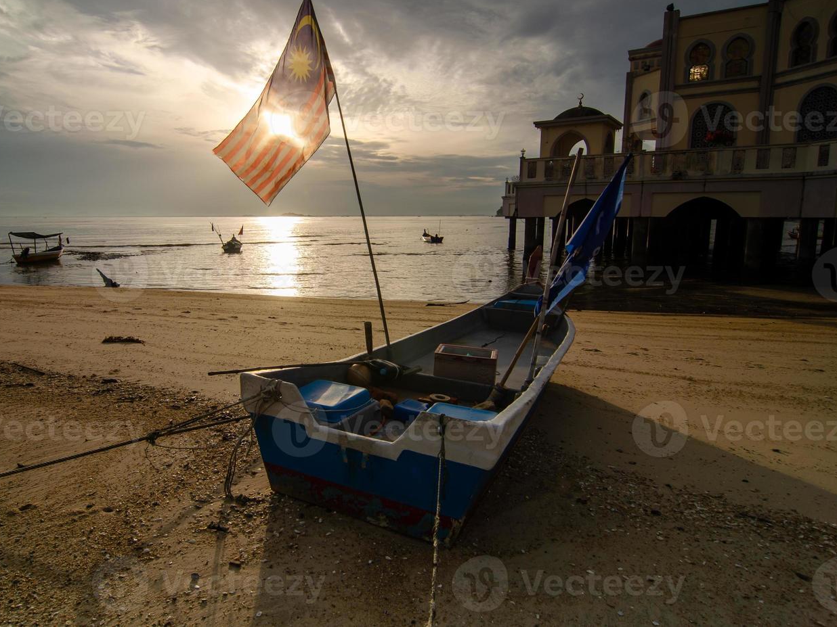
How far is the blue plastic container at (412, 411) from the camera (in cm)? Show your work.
Opposite edges: (394, 406), (428, 405)
Real size: about 35.1 cm
Size in pixels = sqrt((428 - 394)^2 + (406 - 405)^2) = 34 px
Focal length: about 480 px
Depth = focal length * real size / size in pixels = 480 * 35.1 / 34 = 495.5 cm
